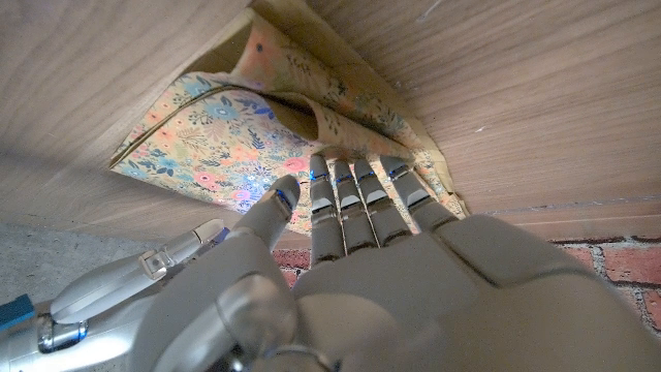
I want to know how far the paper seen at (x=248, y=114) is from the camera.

I'd estimate 11.3 centimetres.

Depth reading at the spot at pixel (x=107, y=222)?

36.1 centimetres.

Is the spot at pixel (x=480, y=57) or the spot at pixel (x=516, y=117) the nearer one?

The spot at pixel (x=480, y=57) sits closer.

